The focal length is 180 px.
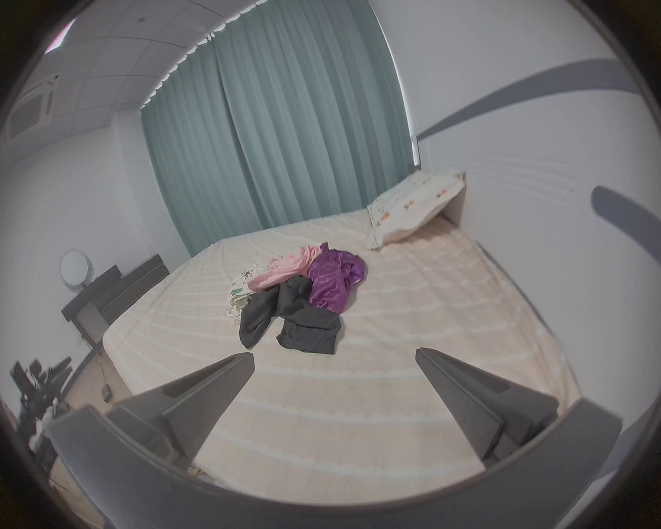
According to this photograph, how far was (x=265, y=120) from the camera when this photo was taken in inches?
53.13

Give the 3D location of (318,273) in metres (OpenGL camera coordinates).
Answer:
(-0.032, -0.025, -0.509)

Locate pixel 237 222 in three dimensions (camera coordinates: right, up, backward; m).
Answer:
(-1.142, 0.516, -2.022)

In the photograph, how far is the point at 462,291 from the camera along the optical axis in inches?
14.68

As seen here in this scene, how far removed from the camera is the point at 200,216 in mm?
2114

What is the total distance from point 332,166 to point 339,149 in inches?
6.34

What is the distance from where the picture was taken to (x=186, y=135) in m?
1.515

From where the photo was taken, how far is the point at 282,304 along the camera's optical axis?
1.464 feet

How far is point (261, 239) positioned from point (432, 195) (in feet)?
3.726

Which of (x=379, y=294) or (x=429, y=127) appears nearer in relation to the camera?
(x=379, y=294)

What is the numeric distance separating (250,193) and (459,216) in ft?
6.181

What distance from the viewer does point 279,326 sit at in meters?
0.450

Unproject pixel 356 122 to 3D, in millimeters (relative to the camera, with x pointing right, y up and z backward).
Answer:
(229, 1196, -1252)

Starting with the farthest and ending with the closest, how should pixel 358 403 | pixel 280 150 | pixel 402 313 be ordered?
pixel 280 150 → pixel 402 313 → pixel 358 403

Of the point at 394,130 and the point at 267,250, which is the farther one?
the point at 394,130

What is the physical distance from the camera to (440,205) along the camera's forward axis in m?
0.554

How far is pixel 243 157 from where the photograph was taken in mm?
1595

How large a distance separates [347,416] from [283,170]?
6.070 feet

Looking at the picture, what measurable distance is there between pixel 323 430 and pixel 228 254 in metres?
1.258

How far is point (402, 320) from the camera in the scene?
0.363 meters

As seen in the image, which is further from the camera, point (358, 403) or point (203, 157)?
point (203, 157)

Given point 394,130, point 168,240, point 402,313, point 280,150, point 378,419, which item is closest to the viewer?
point 378,419

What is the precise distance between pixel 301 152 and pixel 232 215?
3.750 feet
